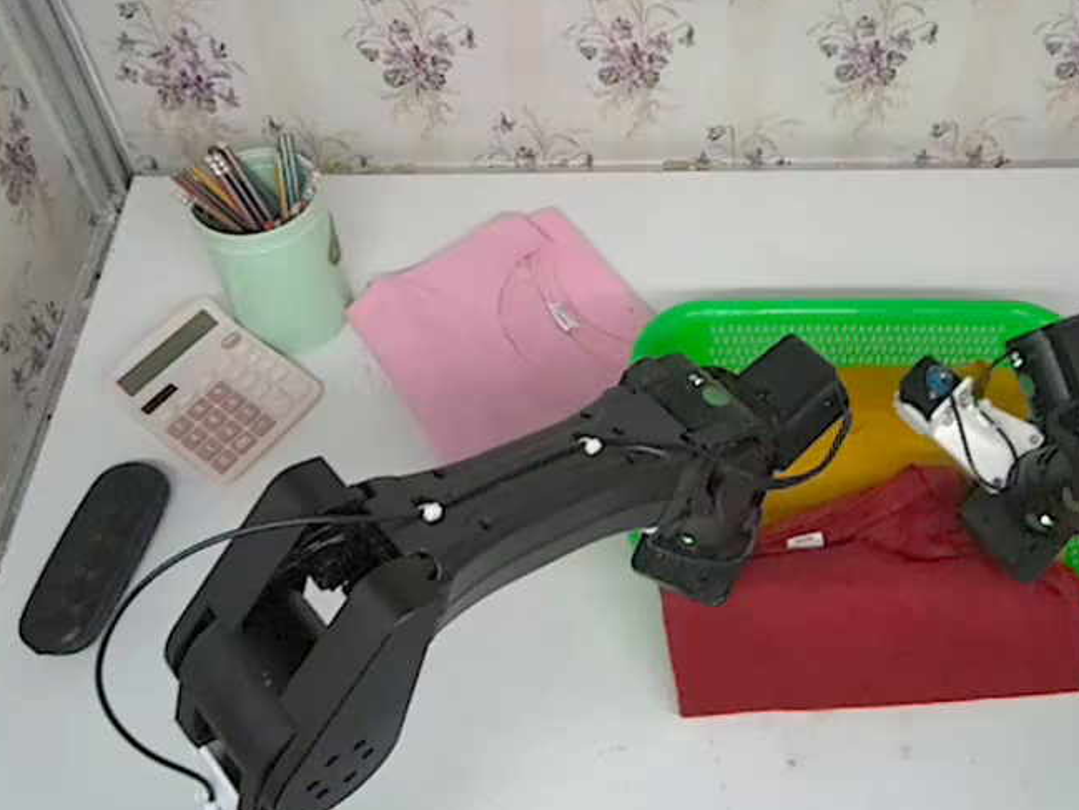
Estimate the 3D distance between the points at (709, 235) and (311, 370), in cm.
39.9
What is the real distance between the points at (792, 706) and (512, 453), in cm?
40.4
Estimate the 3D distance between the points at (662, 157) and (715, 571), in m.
0.570
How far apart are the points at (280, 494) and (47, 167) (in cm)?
80.9
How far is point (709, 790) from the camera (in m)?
0.852
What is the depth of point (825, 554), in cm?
87.5
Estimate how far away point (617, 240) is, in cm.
118.6
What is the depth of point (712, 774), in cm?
85.8
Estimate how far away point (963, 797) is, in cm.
85.6
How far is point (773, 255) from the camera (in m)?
1.153
